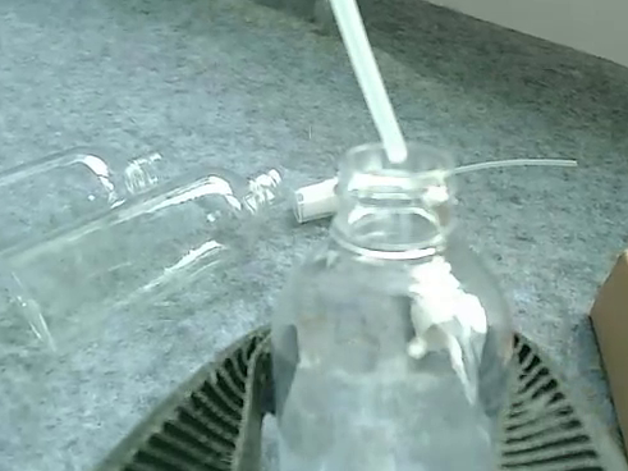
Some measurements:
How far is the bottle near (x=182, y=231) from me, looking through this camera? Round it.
Its depth is about 26 cm.
